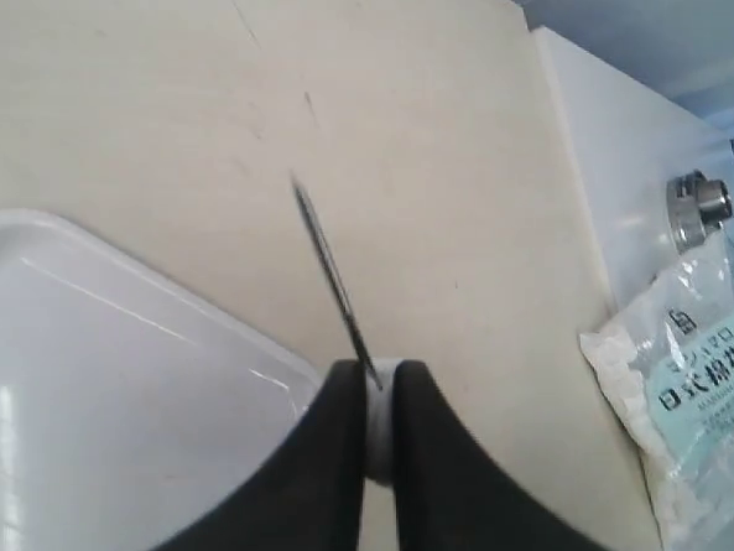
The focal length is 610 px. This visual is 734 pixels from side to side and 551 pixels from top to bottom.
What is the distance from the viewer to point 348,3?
0.47m

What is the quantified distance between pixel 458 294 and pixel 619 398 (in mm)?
275

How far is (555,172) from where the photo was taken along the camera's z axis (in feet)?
2.36

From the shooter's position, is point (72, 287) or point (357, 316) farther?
point (357, 316)

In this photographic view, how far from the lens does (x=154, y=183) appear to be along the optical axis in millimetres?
295

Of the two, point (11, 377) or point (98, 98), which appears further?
point (98, 98)

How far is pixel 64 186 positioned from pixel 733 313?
668 millimetres

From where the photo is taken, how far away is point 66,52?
0.28 meters

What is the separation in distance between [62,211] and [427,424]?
0.727ft

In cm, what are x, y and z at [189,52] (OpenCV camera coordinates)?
(-9.7, -12.3, 33.2)

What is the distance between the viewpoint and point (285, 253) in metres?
0.35

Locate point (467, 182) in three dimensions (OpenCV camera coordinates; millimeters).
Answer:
(90, -83, 541)

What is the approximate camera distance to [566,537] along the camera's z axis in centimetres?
6.5

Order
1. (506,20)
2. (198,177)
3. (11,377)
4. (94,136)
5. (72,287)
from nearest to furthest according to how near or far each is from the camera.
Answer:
(11,377) < (72,287) < (94,136) < (198,177) < (506,20)

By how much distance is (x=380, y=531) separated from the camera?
1.168 feet

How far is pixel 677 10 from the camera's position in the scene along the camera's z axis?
3.352ft

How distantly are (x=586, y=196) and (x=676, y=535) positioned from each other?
1.296ft

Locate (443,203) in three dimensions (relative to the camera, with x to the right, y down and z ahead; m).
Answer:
(0.064, -0.060, 0.502)

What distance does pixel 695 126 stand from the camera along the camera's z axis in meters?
1.51

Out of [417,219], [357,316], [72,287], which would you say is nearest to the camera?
[72,287]

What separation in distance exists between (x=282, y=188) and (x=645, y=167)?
0.85m

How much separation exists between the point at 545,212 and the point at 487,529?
0.64 metres

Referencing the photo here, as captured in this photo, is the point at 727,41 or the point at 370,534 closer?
the point at 370,534
